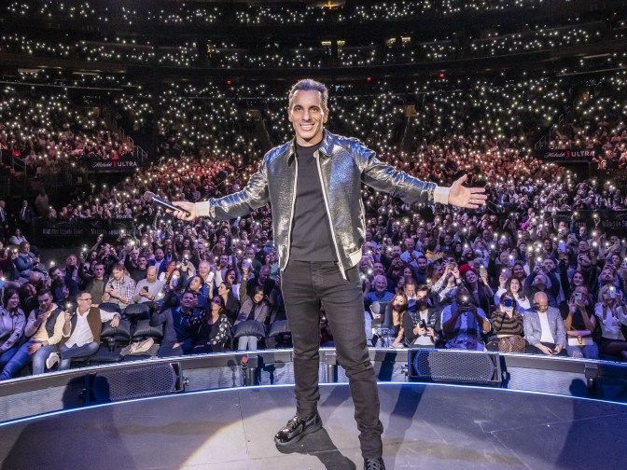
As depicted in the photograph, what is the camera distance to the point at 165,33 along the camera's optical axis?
86.9 feet

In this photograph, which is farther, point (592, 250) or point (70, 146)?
point (70, 146)

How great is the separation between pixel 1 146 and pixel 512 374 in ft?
59.4

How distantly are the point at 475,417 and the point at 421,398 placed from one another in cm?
33

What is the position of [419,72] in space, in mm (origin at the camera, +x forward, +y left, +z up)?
(25276, -4760, 7307)

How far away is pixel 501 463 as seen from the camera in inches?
89.0

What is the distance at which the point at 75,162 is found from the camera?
1857cm

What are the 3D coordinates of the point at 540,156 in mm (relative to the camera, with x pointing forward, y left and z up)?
(20239, -8204, 2839)

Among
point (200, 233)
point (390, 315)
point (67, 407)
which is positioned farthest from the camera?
point (200, 233)

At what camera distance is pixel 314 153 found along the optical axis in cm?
232

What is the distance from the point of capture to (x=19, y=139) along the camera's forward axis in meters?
18.6

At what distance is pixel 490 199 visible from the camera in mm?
13906

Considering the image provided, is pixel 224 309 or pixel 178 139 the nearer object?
pixel 224 309

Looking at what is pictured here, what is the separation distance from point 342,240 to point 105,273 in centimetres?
755

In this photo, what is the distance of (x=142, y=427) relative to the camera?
8.78 ft

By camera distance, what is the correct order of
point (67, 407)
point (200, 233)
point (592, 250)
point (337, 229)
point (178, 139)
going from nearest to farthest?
1. point (337, 229)
2. point (67, 407)
3. point (592, 250)
4. point (200, 233)
5. point (178, 139)

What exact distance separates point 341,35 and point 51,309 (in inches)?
959

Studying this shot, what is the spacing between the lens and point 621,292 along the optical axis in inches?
240

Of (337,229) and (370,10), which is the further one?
(370,10)

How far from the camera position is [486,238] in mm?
9751

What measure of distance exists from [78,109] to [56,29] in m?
4.48

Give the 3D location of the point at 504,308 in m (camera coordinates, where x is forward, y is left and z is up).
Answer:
(5.47, -1.87, -0.72)

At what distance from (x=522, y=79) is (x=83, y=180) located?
1777cm
